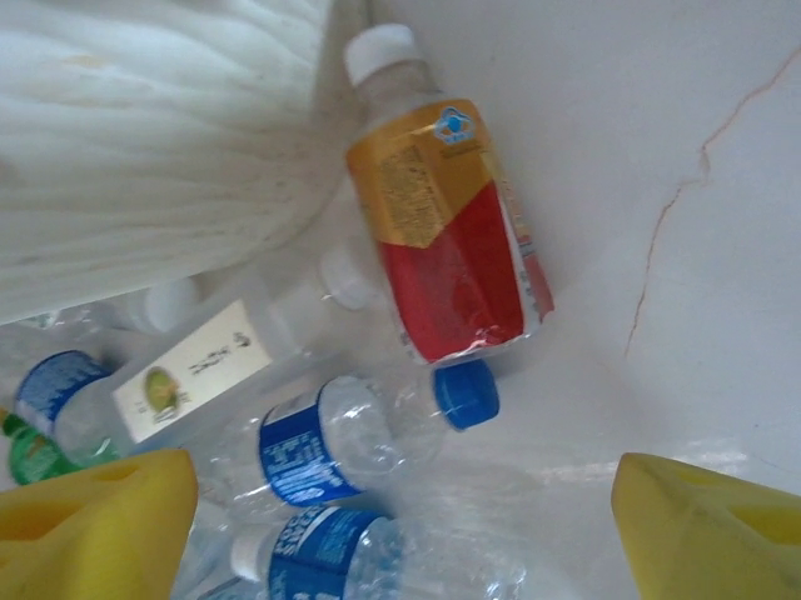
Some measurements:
To push the white-labelled bottle seen at (343, 440) toward the green bottle seen at (38, 459), should I put my hand on the right or left side of the white-labelled bottle seen at (343, 440), as seen from the camera?
A: left
B: right
B
With the camera looking straight north, which compass direction, west or east, leads from the green bottle seen at (38, 459) toward the white-labelled bottle seen at (343, 440)?
A: east
B: west
A
Making a collage where they overlap and the real depth order is kept, which of the white-labelled bottle seen at (343, 440) or the green bottle seen at (38, 459) goes behind?
A: the white-labelled bottle
B: the green bottle
B
